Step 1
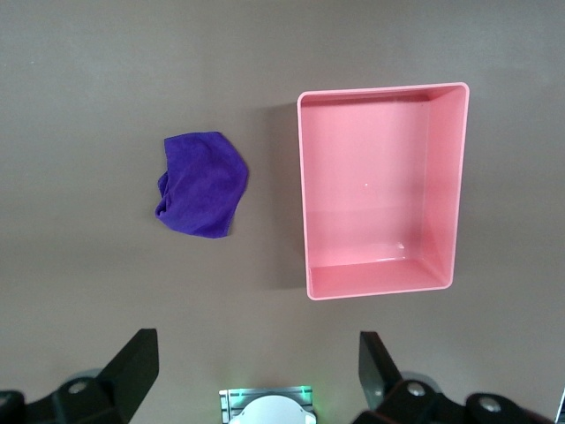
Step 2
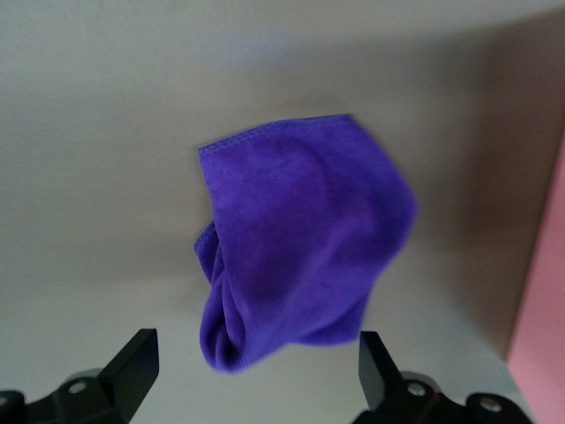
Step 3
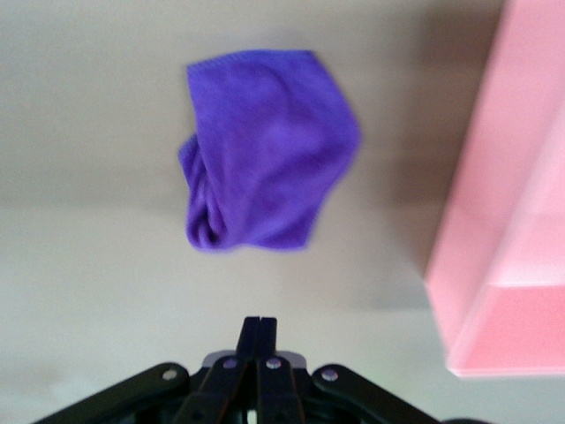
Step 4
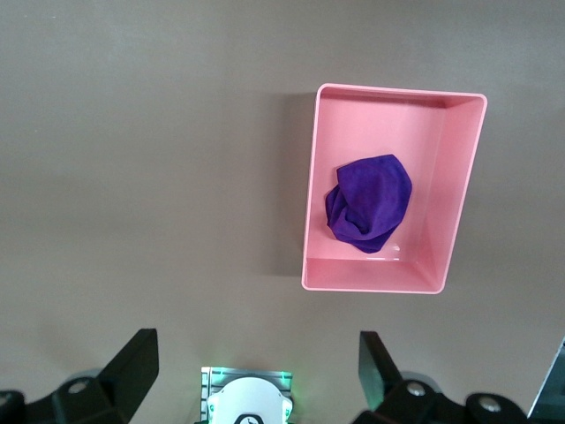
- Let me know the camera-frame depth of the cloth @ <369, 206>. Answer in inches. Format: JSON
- {"estimate_in": 22.2}
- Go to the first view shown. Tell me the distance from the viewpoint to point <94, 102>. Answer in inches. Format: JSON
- {"estimate_in": 21.2}
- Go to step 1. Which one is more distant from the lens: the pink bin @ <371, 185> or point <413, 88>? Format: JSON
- {"estimate": "pink bin @ <371, 185>"}
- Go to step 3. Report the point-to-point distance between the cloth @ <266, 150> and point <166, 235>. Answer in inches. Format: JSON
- {"estimate_in": 5.6}
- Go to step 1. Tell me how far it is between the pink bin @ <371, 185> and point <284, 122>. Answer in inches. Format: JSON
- {"estimate_in": 7.4}
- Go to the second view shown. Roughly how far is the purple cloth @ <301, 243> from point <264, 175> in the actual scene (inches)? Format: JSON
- {"estimate_in": 1.9}
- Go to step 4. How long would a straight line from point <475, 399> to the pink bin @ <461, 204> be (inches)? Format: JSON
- {"estimate_in": 18.9}
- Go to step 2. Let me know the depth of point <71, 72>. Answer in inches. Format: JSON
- {"estimate_in": 7.2}
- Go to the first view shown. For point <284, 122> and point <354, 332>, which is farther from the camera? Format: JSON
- {"estimate": "point <354, 332>"}
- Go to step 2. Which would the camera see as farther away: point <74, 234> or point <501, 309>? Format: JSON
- {"estimate": "point <501, 309>"}
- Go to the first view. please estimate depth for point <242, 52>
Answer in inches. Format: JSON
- {"estimate_in": 20.9}
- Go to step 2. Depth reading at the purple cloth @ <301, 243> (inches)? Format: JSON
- {"estimate_in": 8.6}
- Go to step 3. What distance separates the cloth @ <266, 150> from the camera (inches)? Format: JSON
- {"estimate_in": 10.6}
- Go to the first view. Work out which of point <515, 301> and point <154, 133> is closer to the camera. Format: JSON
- {"estimate": "point <154, 133>"}
